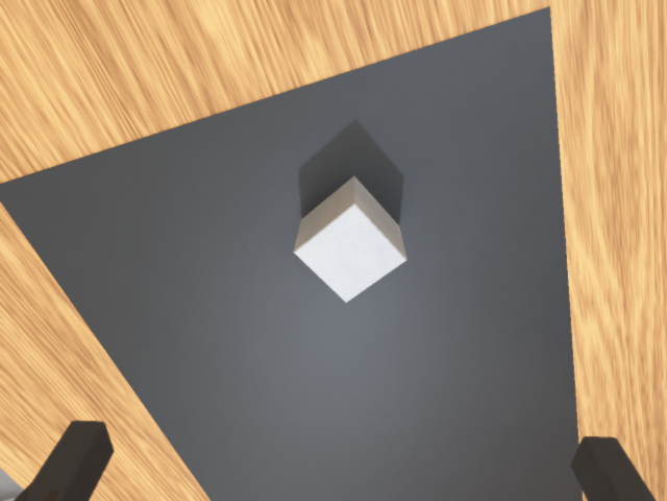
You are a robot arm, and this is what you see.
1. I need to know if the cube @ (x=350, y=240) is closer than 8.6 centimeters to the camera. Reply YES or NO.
NO.
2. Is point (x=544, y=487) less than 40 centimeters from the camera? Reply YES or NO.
YES.
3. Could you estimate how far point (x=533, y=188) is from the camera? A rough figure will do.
19 centimeters.
